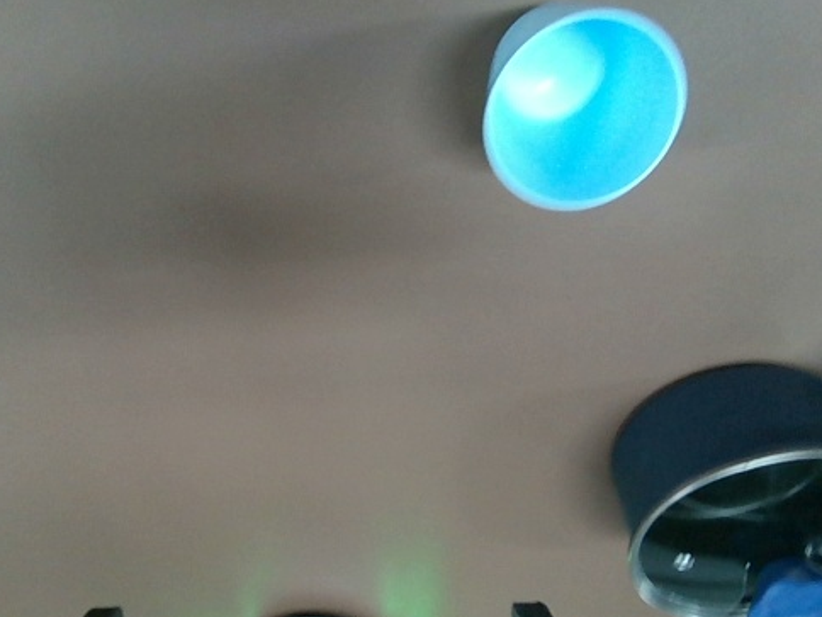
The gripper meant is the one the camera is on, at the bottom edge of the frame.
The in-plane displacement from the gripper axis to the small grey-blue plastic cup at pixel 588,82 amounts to 121 millimeters to the right and 182 millimeters up.
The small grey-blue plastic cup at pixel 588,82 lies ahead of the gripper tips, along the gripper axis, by 175 millimeters.
